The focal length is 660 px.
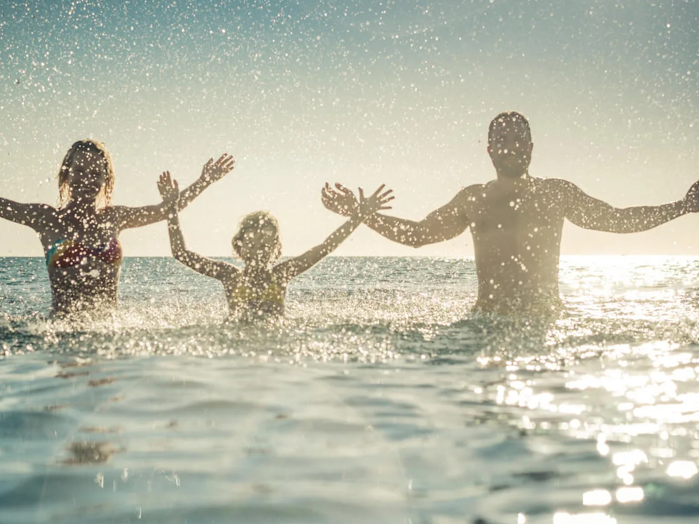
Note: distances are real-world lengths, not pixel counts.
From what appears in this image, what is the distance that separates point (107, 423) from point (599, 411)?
2.62m

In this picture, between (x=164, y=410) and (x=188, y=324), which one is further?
(x=188, y=324)

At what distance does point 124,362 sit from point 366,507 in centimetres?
325

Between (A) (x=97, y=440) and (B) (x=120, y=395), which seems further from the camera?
(B) (x=120, y=395)

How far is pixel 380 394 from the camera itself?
4.08 meters

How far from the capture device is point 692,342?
6.11 meters

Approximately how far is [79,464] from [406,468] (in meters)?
1.37

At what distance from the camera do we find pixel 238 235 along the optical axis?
7706 mm

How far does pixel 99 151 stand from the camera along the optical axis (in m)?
7.30

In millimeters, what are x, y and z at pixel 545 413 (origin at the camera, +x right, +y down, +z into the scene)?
(1045, 811, 3599)

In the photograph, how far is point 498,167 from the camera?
296 inches

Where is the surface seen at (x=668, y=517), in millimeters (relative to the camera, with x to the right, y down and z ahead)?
(1063, 854, 2261)

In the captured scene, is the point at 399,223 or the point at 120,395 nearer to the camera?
the point at 120,395

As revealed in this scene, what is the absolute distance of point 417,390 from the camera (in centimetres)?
420

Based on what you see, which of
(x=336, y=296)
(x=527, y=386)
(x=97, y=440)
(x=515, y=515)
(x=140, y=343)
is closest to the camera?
(x=515, y=515)

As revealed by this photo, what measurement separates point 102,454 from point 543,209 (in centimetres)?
588

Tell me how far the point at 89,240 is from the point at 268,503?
230 inches

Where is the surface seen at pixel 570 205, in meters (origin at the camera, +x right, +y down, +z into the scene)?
(2.53, -0.65, 7.79)

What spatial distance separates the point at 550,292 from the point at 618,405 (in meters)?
3.85

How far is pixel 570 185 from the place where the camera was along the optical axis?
775 centimetres

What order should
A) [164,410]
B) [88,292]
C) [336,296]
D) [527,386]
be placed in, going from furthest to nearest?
[336,296]
[88,292]
[527,386]
[164,410]

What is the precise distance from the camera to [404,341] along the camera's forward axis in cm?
631

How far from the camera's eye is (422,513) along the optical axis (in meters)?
2.29
